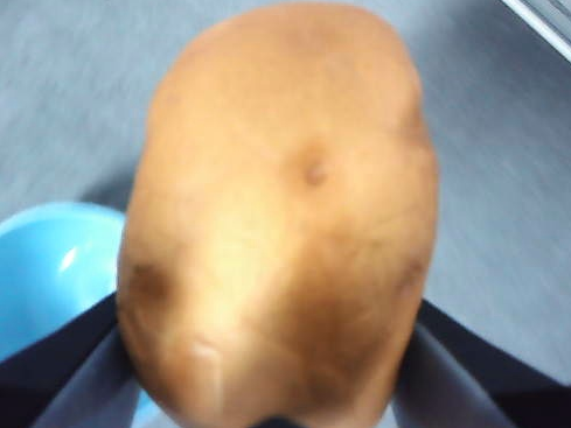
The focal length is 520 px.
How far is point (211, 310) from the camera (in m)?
0.076
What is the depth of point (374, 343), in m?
0.081
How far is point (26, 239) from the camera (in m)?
0.273
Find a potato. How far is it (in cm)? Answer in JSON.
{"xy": [279, 234], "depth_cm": 7.6}
